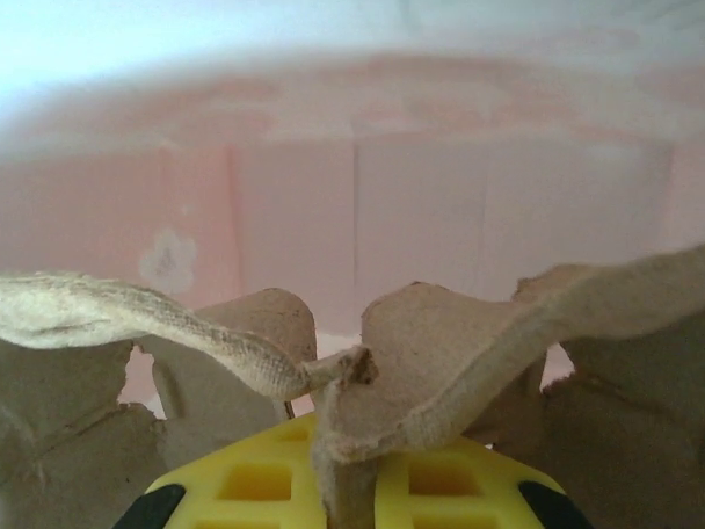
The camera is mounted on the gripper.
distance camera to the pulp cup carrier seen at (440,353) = 7.5 centimetres.
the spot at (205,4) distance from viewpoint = 22.8 centimetres.
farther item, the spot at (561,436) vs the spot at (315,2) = The spot at (315,2).
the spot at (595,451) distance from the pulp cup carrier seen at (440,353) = 5.3 centimetres.
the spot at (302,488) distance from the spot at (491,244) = 18.1 centimetres.
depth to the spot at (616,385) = 9.6 centimetres.
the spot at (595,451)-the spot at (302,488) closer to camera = The spot at (302,488).
